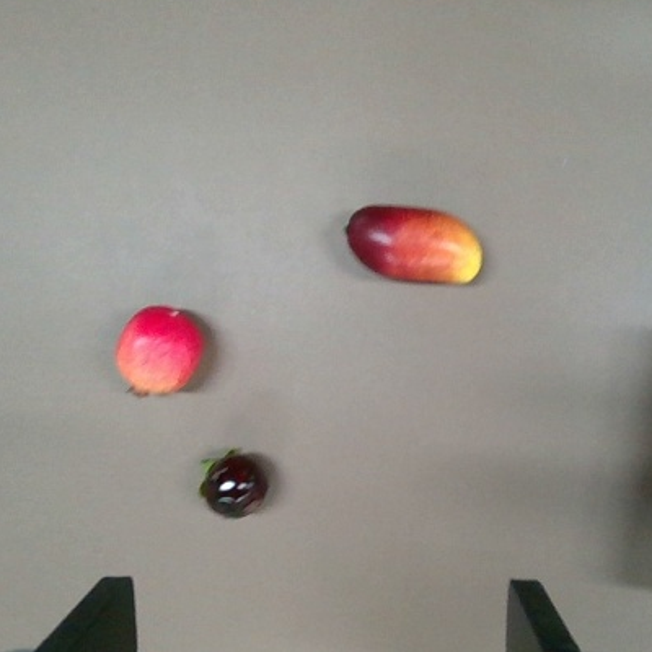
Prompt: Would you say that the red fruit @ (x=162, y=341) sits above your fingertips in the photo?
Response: yes

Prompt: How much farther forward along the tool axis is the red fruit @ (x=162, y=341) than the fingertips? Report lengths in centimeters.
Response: 39.5

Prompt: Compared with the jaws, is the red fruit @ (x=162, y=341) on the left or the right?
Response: left

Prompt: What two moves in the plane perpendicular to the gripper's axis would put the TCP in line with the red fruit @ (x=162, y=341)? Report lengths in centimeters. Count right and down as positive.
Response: (-16.4, -5.6)

